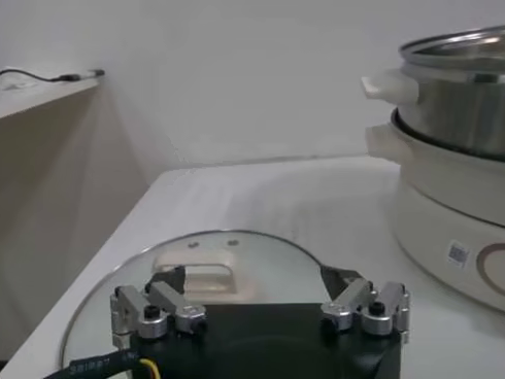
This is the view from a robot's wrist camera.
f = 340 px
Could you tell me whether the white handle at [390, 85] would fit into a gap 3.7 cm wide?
no
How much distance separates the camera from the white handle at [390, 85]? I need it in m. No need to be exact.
0.31 m
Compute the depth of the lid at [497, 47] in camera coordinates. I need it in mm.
408 mm
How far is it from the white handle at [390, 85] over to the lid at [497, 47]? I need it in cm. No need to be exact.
21 cm
